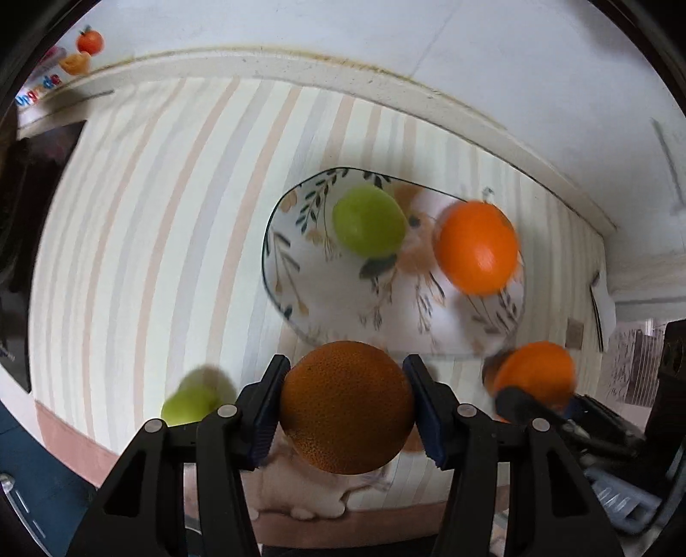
Against the dull orange fruit at [346, 412], is the flowered oval plate at [398, 304] nearer to or farther from the camera? Reply closer or farther.
farther

Picture-wise, does getting the green fruit at [370, 223] to the dull orange fruit at [346, 412] require moving it down or up?
down

To reach the flowered oval plate at [398, 304] in this image, which way should the dull orange fruit at [346, 412] go vertically?
up

The green fruit at [370, 223] is the goal; which way does the dull orange fruit at [346, 412] move relative to the camera: farther or closer?
farther

Is the width of the green fruit at [370, 223] too great for fingers that open to 9 centimetres? Return a boolean.
False

